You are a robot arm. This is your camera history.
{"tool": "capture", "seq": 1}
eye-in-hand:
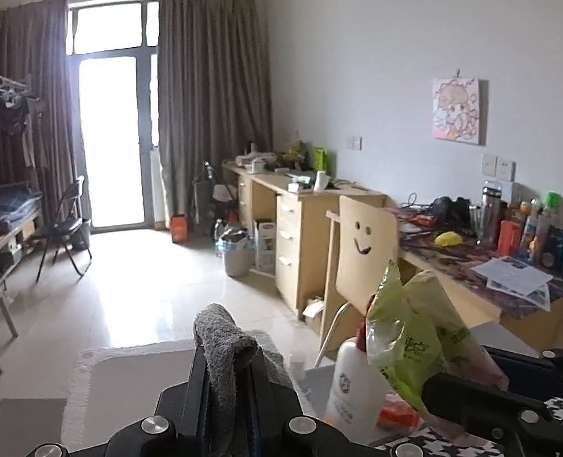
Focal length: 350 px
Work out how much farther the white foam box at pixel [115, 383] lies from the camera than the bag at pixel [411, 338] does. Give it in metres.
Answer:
0.110
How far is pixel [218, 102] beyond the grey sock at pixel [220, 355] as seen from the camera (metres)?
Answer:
3.233
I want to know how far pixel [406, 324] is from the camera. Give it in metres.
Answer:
0.117
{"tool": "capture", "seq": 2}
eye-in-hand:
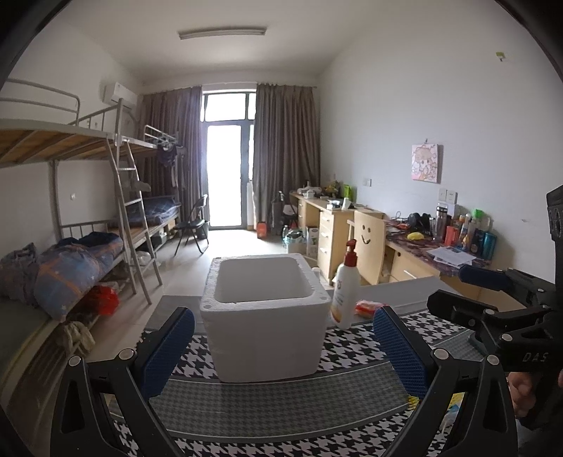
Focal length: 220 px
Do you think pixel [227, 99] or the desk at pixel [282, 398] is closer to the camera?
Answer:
desk at pixel [282, 398]
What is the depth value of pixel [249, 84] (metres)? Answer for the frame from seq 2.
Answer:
2.930
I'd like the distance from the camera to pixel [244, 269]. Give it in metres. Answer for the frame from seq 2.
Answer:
0.389
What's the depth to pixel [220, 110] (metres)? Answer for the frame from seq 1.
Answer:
3.354
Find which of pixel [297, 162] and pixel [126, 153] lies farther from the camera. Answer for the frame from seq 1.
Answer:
pixel [126, 153]
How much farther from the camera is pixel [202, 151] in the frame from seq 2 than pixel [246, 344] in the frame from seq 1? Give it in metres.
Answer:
3.112
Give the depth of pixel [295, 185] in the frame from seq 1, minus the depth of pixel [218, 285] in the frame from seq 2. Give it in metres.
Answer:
1.481
